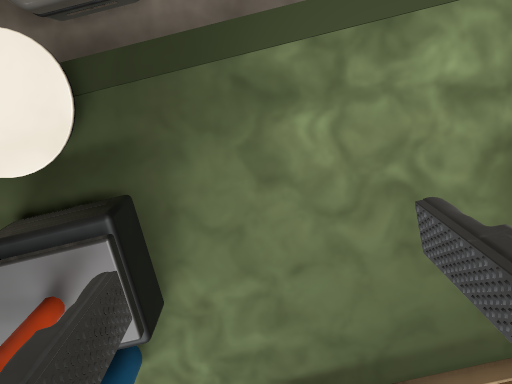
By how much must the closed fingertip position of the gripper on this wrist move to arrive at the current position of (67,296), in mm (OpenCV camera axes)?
(-204, 80, 299)

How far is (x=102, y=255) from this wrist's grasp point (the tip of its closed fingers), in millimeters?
335

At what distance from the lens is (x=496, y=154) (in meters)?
0.603

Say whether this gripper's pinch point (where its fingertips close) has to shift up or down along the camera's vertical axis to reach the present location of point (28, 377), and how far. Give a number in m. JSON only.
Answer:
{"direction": "down", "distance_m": 0.021}

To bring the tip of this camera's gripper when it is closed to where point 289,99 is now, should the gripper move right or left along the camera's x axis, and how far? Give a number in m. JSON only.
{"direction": "right", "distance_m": 0.035}

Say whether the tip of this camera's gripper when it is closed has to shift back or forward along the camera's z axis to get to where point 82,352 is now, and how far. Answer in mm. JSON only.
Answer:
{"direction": "back", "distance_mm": 47}

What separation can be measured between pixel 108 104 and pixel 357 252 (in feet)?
1.204

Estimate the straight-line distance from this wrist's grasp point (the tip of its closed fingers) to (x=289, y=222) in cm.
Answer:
41.6

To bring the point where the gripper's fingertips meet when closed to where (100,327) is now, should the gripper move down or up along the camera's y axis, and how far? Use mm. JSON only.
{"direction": "down", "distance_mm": 20}

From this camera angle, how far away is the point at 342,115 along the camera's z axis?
590 mm

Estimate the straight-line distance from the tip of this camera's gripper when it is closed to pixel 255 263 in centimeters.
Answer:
43.1

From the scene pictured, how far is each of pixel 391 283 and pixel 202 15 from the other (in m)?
1.003

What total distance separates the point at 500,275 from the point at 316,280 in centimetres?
51.7

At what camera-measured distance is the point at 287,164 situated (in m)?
0.603

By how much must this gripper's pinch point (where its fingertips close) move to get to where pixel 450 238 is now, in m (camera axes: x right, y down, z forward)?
(0.061, -0.014, -0.040)

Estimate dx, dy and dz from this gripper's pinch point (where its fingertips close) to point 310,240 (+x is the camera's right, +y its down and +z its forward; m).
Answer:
(0.065, 0.033, 0.420)

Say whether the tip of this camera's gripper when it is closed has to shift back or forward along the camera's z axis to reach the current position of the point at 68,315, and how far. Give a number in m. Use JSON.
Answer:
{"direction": "back", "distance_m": 0.038}

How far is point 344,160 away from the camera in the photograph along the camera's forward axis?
60.3cm

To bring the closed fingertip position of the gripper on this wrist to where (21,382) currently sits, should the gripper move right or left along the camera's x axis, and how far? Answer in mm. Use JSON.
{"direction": "left", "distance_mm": 69}

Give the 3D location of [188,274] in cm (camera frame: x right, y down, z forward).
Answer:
(-8.9, 10.9, 63.5)
